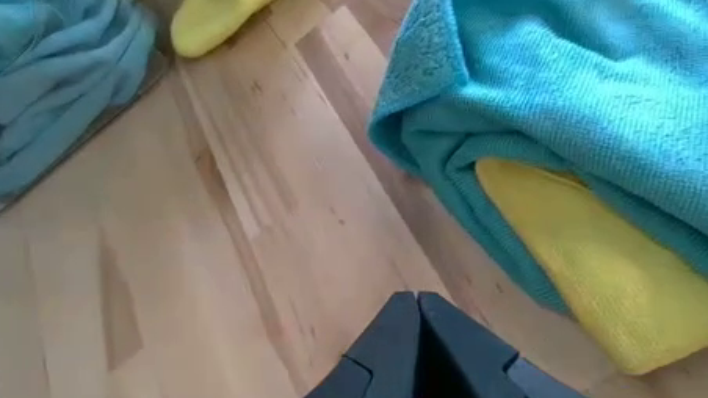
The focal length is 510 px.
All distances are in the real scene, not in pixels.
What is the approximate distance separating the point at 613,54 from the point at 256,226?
214 mm

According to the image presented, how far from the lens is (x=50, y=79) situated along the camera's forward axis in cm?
37.0

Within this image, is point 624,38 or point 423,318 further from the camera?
point 624,38

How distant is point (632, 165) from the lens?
0.184 m

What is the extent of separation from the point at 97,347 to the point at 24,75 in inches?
7.57

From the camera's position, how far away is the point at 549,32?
0.755 feet

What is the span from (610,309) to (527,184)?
63 millimetres

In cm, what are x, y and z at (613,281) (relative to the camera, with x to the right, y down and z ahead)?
(10.2, 3.2, 19.4)

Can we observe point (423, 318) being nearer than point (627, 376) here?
Yes

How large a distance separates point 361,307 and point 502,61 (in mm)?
139

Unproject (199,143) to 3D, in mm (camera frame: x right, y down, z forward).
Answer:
(-109, -39, 367)

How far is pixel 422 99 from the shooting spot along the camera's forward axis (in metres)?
0.236

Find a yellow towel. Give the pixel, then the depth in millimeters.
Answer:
[614, 289], 194 millimeters

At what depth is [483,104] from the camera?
0.712 ft

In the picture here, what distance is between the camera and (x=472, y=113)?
0.226 m

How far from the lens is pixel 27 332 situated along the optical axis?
373 mm

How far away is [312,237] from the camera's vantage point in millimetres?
295

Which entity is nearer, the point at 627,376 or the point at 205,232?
the point at 627,376
